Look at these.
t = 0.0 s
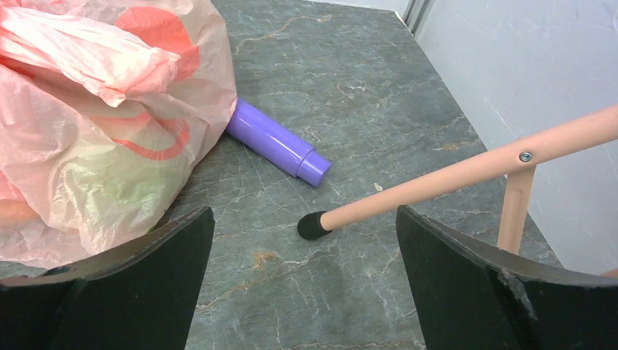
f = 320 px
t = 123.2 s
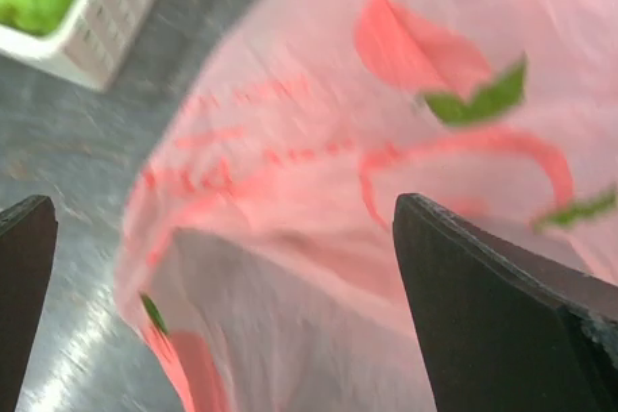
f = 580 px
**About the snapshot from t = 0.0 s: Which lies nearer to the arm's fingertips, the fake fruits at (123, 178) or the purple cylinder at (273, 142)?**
The fake fruits.

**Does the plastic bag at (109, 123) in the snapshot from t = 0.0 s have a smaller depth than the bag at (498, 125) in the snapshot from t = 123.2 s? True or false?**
True.

